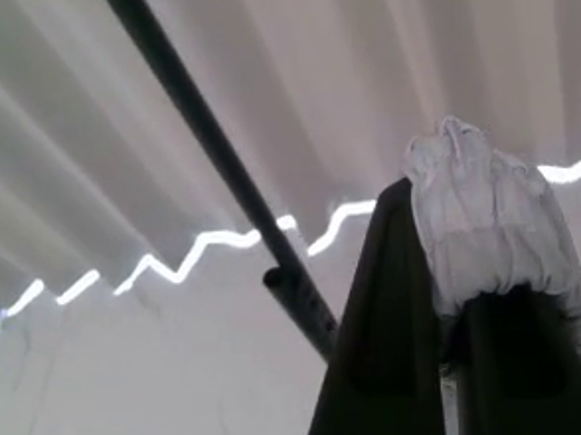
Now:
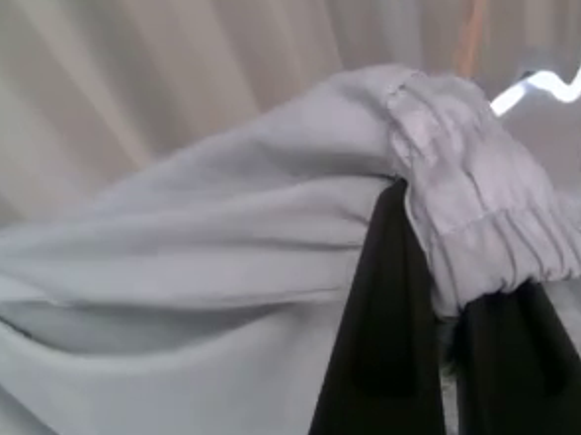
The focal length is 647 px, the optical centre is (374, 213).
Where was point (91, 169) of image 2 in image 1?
[380, 103]
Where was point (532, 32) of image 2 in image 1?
out of view
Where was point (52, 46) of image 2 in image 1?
out of view
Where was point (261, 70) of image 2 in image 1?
[572, 33]
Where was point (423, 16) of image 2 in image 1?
out of view
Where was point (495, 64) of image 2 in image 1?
out of view
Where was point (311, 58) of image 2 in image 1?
out of view
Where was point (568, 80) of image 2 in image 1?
out of view
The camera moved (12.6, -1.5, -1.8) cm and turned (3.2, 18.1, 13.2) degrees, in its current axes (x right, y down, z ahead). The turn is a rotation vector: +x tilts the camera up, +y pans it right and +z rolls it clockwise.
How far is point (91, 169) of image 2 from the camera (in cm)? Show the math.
Match in image 1: (380, 103)
Lens distortion: small
Corrected for the turn = (380, 103) rotated by (-3.2, -18.1, -13.2) degrees = (149, 161)
Disparity in x = 149 - 91 = 58 px
Pixels from centre = 149 - 374 = -225 px
Depth = (focal length · move right - pixels from centre · move ahead) / disparity = (647 · 12.6 - (-225) · (-1.8)) / 58 = (8152.2 - 405) / 58 = 7747.2 / 58 = 133.6 cm
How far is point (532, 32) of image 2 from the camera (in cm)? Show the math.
Match in image 1: out of view, so can't triangulate
Estimated depth ≈ 154.3 cm
